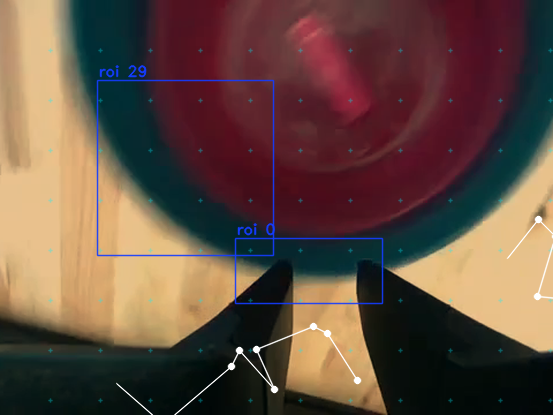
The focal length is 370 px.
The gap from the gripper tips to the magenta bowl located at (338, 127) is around 14 centimetres.
